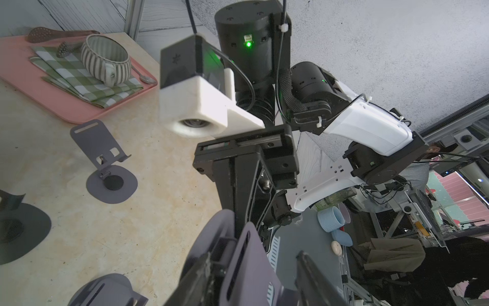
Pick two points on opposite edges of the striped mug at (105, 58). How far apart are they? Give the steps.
True span ≈ 10.5 cm
Opposite edges: (93, 76), (118, 43)
Span in pixels = √((118 - 93)² + (76 - 43)²) = 41 px
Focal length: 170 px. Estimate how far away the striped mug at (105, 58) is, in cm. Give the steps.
Depth = focal length × true span / span in pixels = 170 × 10.5 / 41 = 43.5 cm
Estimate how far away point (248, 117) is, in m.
0.128
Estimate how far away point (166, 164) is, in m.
0.474
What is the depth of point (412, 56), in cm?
48.9
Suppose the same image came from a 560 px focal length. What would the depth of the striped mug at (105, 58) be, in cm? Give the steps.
Depth = focal length × true span / span in pixels = 560 × 10.5 / 41 = 143.4 cm
